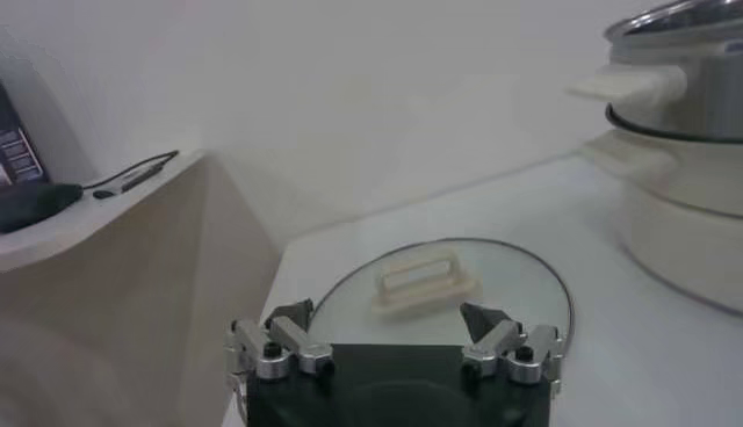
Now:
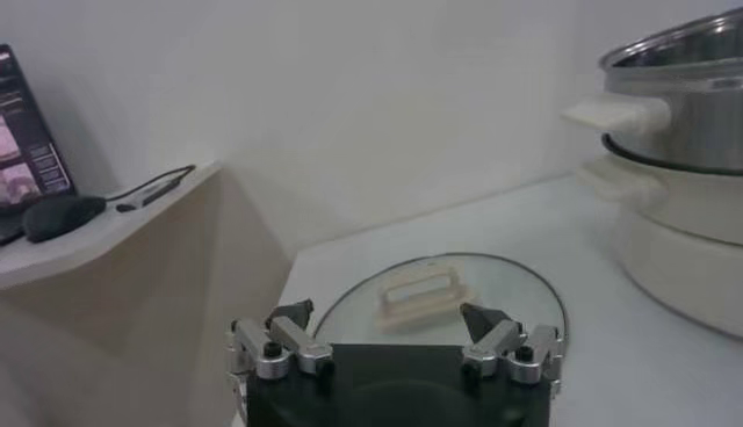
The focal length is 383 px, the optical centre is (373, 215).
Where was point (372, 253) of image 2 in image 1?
[365, 240]
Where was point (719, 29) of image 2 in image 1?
[725, 2]
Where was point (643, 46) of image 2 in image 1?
[649, 19]
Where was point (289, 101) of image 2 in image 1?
[276, 83]
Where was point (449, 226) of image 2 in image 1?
[445, 211]
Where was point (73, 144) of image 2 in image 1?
[46, 130]
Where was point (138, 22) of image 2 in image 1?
out of view
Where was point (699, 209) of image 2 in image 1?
[714, 183]
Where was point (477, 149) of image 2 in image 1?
[472, 131]
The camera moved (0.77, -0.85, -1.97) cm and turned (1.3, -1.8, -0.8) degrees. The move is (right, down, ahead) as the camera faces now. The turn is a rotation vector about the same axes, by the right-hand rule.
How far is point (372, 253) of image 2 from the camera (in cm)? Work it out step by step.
Same point in image 1: (365, 240)
Lens distortion: small
With the camera's turn undone = (365, 240) rotated by (-1.3, 1.8, 0.8) degrees = (377, 249)
Disparity in x = 377 - 372 = 5 px, too small to triangulate
Depth by eye: about 61.2 cm
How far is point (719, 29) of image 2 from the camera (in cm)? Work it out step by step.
Same point in image 1: (725, 2)
Lens distortion: small
With the camera's turn undone = (725, 2) rotated by (-1.3, 1.8, 0.8) degrees = (746, 12)
Disparity in x = 746 - 719 = 27 px
Pixels from centre = 746 - 373 = 373 px
Depth = (focal length * move right - pixels from centre * move ahead) / disparity = (383 * 0.77 - 373 * (-1.97)) / 27 = (294.91 - (-734.81)) / 27 = 1029.72 / 27 = 38.1 cm
